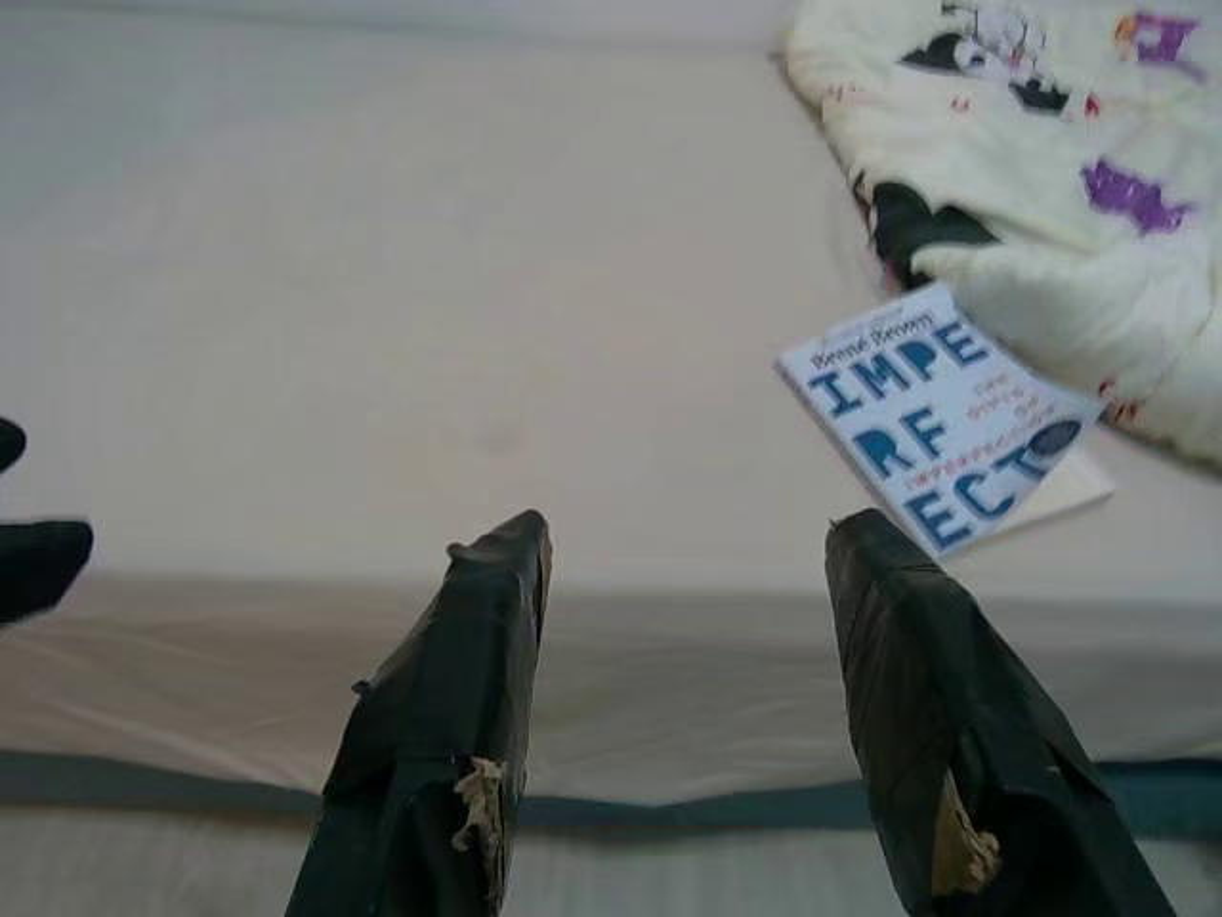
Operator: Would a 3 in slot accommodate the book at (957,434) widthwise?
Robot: nope
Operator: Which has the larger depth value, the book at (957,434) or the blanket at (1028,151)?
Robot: blanket
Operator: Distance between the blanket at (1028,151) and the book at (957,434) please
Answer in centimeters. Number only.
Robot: 38.1
